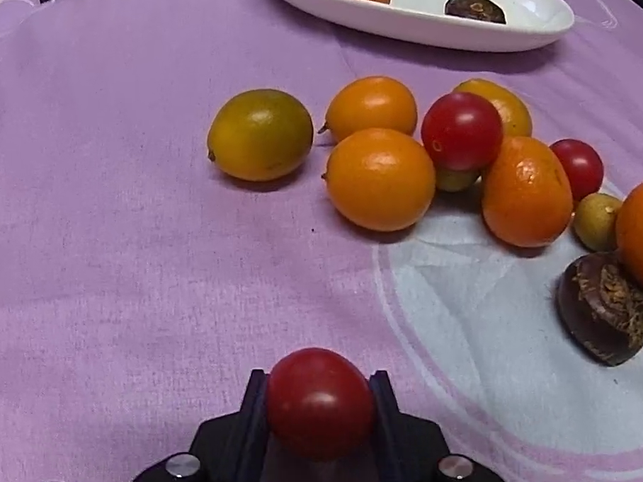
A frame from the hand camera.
[request] Which object, the cherry tomato at <317, 398> or the dark fruit at <608, 315>, has more distance to the camera?
[reply] the dark fruit
[request] How wide does the hand have to open to take the cherry tomato at <317, 398>? Use metres.
[reply] 0.027 m
[request] width of the orange at <380, 175>? Use metres.
[reply] 0.037 m
